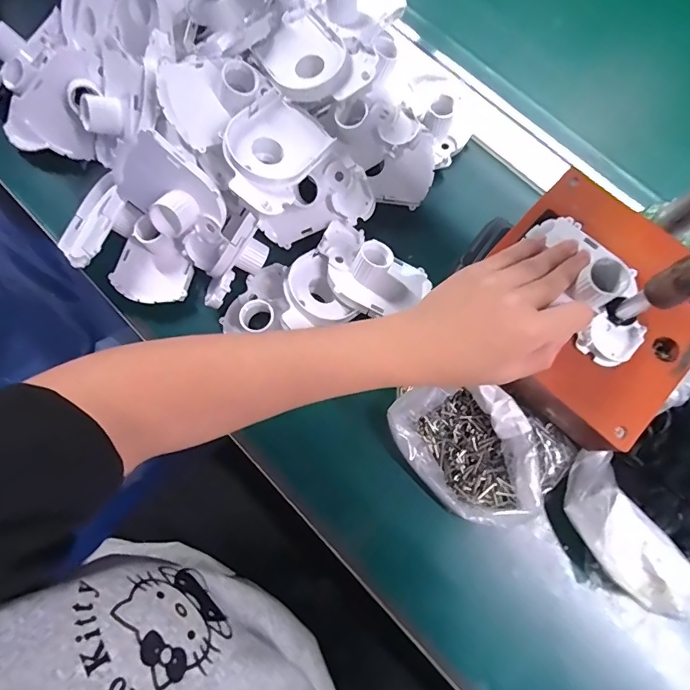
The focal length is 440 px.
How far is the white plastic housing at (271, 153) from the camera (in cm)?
32.7
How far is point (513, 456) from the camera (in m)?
0.312
